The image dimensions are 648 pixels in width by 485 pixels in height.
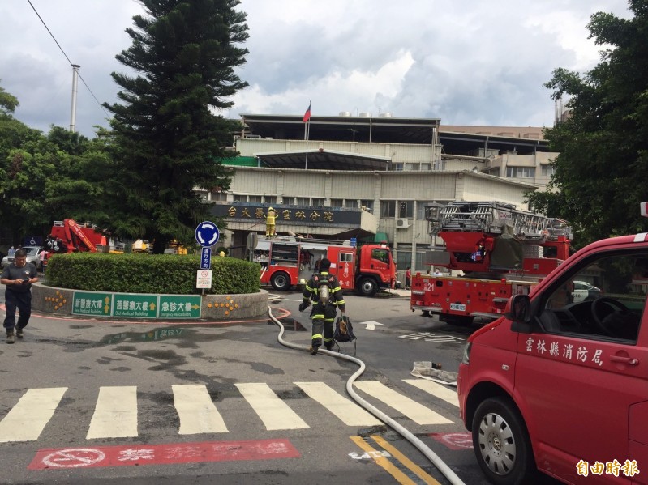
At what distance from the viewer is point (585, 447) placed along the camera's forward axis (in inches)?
134

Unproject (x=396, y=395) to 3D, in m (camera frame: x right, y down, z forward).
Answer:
(0.97, 2.07, 7.30)

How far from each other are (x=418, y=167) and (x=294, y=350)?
3669cm

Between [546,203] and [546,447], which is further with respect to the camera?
[546,203]

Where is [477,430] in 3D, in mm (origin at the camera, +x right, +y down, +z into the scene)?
(1261, 1548, 4448)

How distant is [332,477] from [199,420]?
199 cm

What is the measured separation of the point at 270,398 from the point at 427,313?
35.5ft

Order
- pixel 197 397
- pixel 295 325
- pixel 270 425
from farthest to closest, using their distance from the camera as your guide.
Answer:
pixel 295 325
pixel 197 397
pixel 270 425

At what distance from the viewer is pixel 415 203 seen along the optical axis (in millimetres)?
40745

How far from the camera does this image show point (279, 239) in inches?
1082

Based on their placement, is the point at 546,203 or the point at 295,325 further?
the point at 546,203

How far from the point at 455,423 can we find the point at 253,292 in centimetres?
1028

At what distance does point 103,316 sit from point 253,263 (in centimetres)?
439

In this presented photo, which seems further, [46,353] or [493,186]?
[493,186]

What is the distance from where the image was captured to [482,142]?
185 ft

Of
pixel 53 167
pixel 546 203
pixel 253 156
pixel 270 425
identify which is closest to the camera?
pixel 270 425

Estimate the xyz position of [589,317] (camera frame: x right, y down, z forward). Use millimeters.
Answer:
(1951, 555, 3977)

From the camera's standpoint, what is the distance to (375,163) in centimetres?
4481

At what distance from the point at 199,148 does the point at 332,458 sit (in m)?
13.0

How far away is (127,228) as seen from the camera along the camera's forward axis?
1541 cm

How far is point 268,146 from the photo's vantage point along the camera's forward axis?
4719 centimetres

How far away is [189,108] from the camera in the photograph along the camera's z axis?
636 inches

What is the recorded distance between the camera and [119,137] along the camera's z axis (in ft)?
53.8
